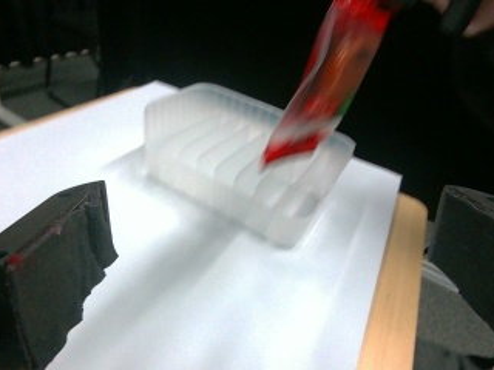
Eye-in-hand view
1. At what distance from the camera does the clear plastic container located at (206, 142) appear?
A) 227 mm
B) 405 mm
B) 405 mm
